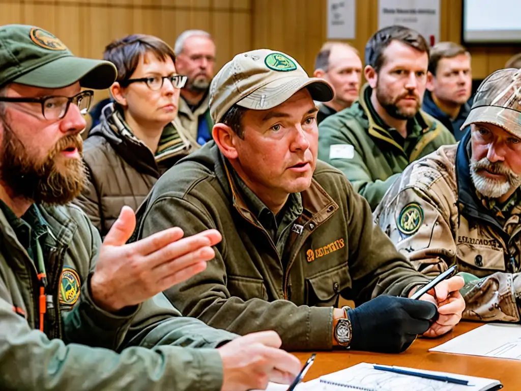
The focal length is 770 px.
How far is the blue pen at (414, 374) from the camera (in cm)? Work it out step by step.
Edge pixels: (372, 365), (468, 383)
Actual size parallel to the image plane ≈ 22.8 cm
Size in pixels = sqrt((468 - 372)^2 + (383 - 365)^2) = 98 px
Distance = focal length * actual size / size in pixels = 770 * 22.8 / 98 = 179.1 cm
